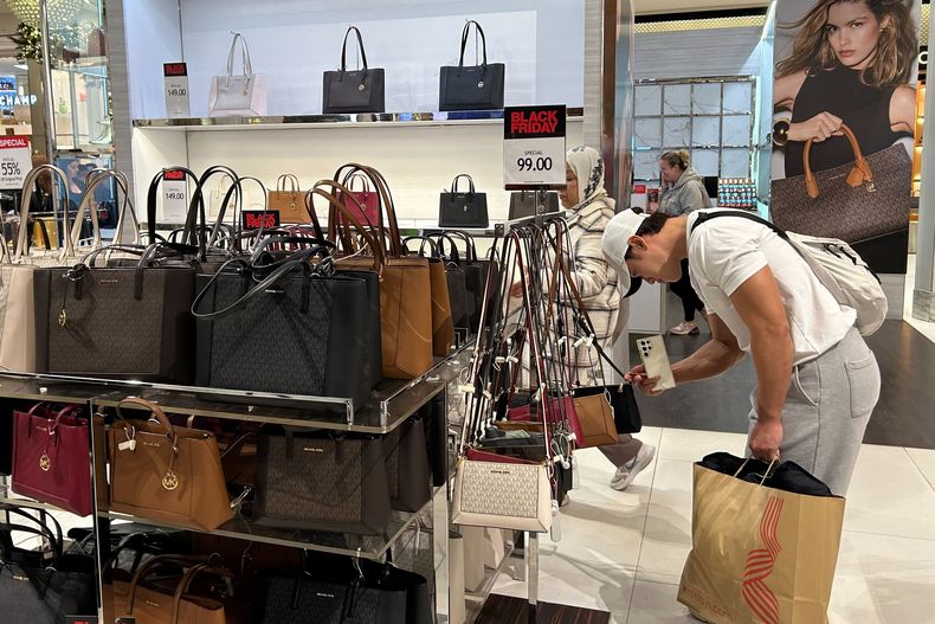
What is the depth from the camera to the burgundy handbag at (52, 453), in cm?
203.1
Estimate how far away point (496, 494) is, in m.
1.974
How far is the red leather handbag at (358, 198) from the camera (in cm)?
418.8
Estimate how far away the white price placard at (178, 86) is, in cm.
503.5
